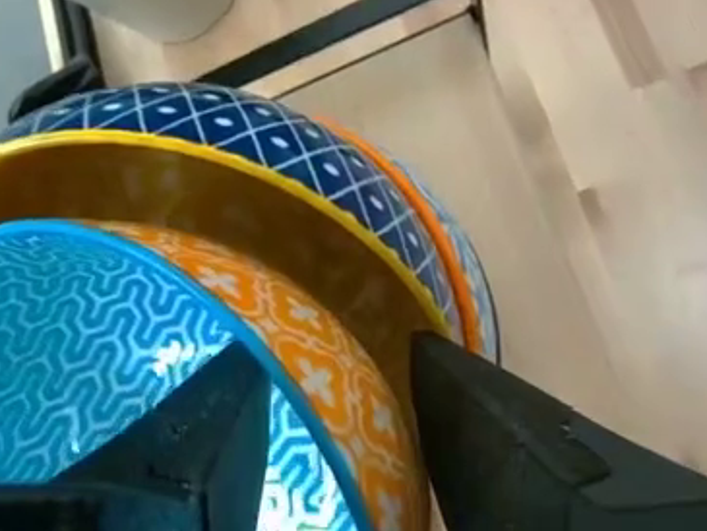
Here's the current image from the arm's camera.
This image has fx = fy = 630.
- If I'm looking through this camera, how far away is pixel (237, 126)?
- 9.9 cm.
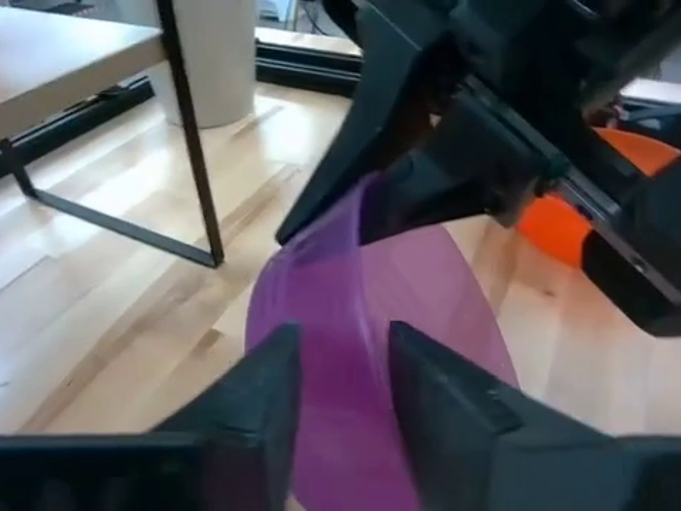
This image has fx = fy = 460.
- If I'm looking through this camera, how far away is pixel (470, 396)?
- 7.0 cm.
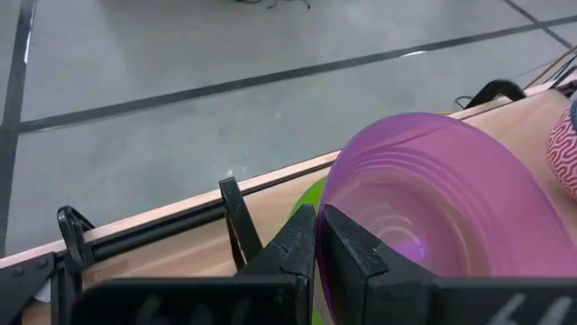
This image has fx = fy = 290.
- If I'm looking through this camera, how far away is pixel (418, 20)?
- 227.8 cm.
